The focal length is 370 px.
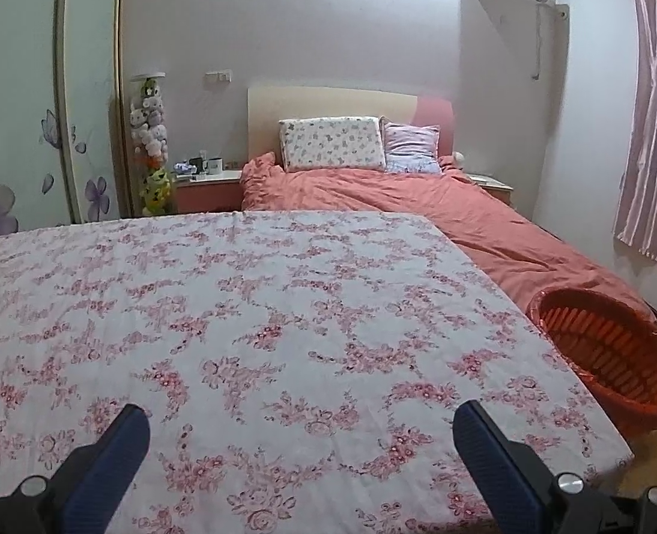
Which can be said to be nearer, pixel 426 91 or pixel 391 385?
pixel 391 385

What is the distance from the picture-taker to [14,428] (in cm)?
19.2

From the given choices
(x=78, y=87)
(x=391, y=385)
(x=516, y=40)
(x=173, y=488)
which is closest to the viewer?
(x=173, y=488)

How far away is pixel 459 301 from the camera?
1.372ft

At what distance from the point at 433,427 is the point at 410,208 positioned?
1548 mm

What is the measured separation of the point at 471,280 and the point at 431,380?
213mm

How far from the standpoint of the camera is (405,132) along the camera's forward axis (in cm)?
244.1

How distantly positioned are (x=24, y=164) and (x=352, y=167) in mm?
1827

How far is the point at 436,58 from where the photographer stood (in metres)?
2.403

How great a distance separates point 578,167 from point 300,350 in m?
3.232

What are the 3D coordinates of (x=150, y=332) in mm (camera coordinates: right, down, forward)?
(-173, 61, 327)

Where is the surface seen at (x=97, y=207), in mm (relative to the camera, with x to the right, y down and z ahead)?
(-1296, -373, 1792)

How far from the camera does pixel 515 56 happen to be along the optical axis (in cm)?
247.6

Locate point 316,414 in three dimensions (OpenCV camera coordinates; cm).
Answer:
(-0.8, 10.9, 26.0)

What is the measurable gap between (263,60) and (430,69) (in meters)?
1.213

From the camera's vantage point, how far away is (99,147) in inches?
70.64

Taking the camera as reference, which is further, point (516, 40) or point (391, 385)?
point (516, 40)

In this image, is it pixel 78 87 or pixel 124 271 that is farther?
pixel 78 87

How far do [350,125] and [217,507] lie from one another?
7.840ft

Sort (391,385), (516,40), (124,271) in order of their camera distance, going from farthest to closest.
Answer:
1. (516,40)
2. (124,271)
3. (391,385)

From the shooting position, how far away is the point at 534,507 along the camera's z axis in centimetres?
6.1

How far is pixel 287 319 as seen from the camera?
1.194 ft

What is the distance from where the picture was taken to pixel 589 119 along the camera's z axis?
7.652 ft
